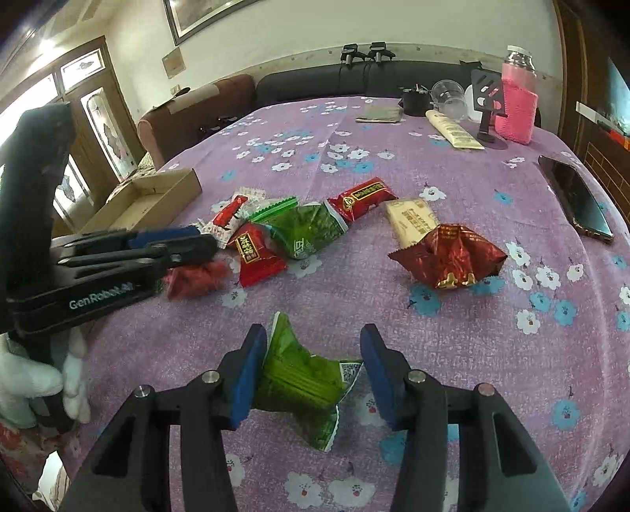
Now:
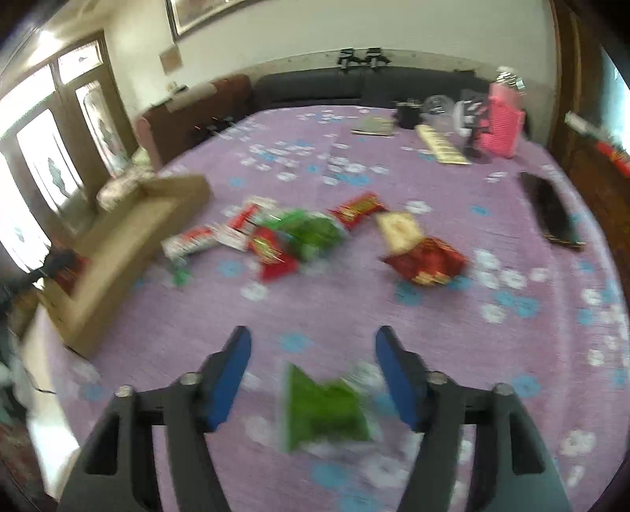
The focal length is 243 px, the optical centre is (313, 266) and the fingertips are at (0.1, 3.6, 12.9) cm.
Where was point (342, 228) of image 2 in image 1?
[340, 219]
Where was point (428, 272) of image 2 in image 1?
[450, 270]
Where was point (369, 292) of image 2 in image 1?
[375, 297]
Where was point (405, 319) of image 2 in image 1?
[421, 332]
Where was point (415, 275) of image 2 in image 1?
[432, 275]
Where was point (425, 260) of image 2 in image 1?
[445, 255]
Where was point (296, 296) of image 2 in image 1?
[283, 304]
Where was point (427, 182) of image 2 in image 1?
[440, 167]
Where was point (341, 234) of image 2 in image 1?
[339, 226]
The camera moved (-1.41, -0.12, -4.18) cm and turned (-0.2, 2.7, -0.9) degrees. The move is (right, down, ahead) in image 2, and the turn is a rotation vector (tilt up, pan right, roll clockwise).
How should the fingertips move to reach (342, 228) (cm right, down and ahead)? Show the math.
Match in image 1: (340, 219)
Lens distortion: small
Without the rotation = (340, 219) rotated by (0.2, -2.7, 0.9) degrees = (329, 219)
Shift in x = 329 − 342 = -13 px
Pixels from centre = 329 − 313 = 16 px
Depth = (focal length × move right − pixels from centre × move ahead) / shift = (243 × (-1.41) − 16 × (-4.18)) / (-13) = (-342.63 − (-66.88)) / (-13) = -275.75 / (-13) = 21.2 cm
Right of the camera = (x − centre x) × depth / focal length = (342 − 313) × 21.2 / 243 = 2.5 cm
Down from the camera = (y − centre y) × depth / focal length = (228 − 266) × 21.2 / 243 = -3.3 cm
Offset = (right, down, depth) − fingertips = (2.5, -3.3, 21.2) − (0.1, 3.6, 12.9) = (2.4, -6.9, 8.3) cm
Between the fingers? no
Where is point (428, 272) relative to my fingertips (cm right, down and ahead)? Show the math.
Match in image 1: (450, 270)
Lens distortion: too large to triangulate
Depth ≈ 16.3 cm
Right of the camera ≈ 8.4 cm
Down from the camera ≈ 0.4 cm
Offset = (right, down, depth) − fingertips = (8.4, 0.4, 16.3) − (0.1, 3.6, 12.9) = (8.3, -3.2, 3.4) cm
Between the fingers? no
